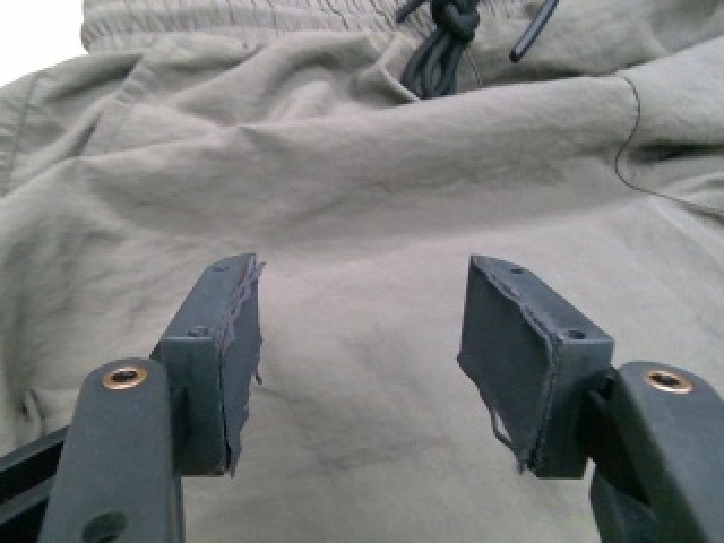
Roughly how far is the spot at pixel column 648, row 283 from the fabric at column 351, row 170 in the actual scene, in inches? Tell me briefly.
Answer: Best guess: 5.0 in.
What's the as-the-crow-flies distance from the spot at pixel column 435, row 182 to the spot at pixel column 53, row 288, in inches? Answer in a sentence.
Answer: My estimate is 5.9 in.
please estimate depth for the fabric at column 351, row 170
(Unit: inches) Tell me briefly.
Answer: About 7.6 in from the camera.
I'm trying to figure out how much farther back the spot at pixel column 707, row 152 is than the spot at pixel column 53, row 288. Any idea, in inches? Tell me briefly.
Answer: Something like 4.0 in.
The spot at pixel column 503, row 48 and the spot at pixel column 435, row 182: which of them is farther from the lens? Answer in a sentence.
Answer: The spot at pixel column 503, row 48 is more distant.
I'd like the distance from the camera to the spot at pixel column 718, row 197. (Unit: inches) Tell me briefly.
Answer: Close to 9.3 in.
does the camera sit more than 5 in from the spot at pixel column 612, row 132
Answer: yes
